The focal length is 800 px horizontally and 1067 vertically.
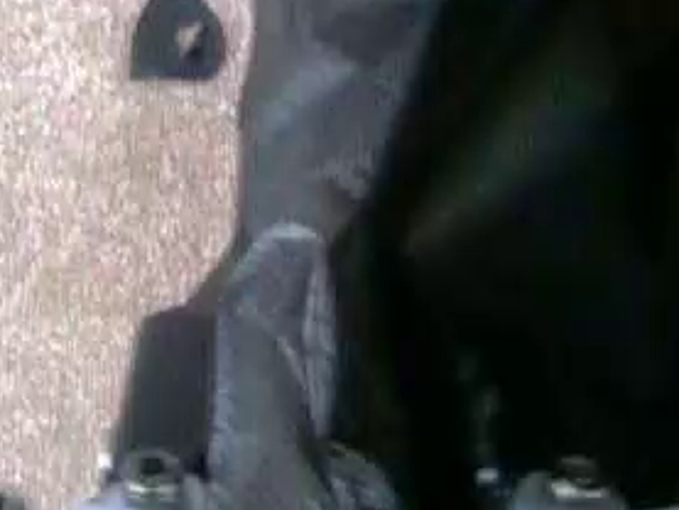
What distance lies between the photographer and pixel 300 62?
0.381 feet

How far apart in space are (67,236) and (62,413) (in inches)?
2.39

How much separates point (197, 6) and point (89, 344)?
137 mm

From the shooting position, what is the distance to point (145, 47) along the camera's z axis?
0.38m

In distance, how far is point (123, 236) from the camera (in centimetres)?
35.1

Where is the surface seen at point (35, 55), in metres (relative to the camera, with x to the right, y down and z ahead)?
(-0.143, -0.071, 0.365)

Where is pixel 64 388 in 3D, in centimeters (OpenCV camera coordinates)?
(-11.7, 4.3, 32.7)

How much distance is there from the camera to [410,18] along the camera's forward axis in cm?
11.5

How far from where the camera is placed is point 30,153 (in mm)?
352

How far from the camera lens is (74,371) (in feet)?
1.08

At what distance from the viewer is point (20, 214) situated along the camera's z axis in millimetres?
344

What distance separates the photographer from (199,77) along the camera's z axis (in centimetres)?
37.9

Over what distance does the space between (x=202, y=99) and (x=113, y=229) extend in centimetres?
6.5

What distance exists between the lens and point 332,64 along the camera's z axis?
115mm

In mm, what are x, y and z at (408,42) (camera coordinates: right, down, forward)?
(9, -22, 114)
